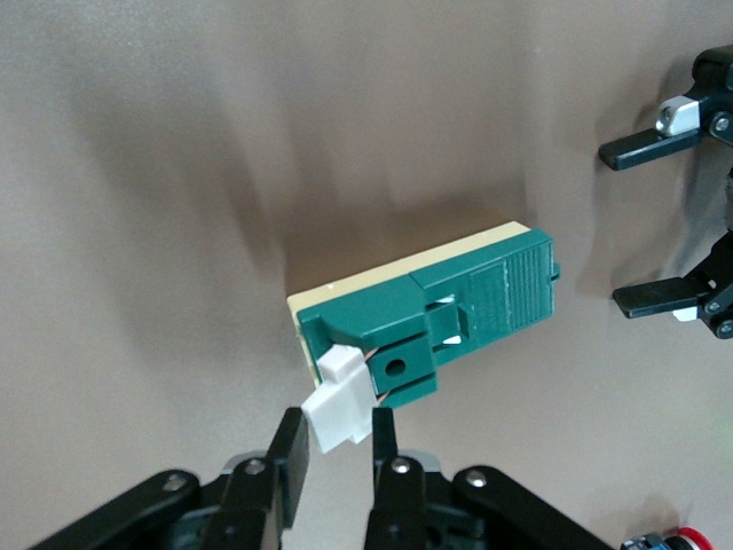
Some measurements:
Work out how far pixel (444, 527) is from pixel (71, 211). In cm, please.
Roughly 16.0 centimetres
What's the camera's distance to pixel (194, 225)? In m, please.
Roughly 0.174 metres
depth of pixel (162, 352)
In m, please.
Roughly 0.189 metres
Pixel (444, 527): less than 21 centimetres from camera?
Yes
